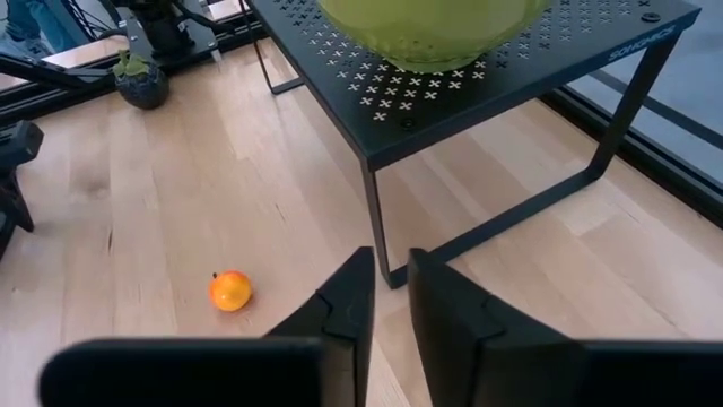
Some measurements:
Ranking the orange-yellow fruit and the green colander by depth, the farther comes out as the orange-yellow fruit.
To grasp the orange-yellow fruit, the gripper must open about 3.1cm.
